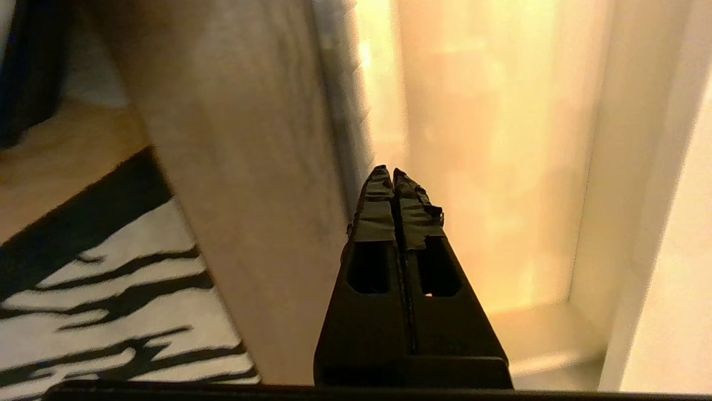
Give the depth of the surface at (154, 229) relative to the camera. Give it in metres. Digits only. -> 0.598
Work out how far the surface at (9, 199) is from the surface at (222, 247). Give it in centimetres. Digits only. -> 30.6
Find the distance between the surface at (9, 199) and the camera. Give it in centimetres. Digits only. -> 52.0
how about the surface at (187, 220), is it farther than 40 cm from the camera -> yes
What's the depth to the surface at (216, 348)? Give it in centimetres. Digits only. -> 71.7
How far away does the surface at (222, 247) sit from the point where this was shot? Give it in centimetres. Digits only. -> 64.9
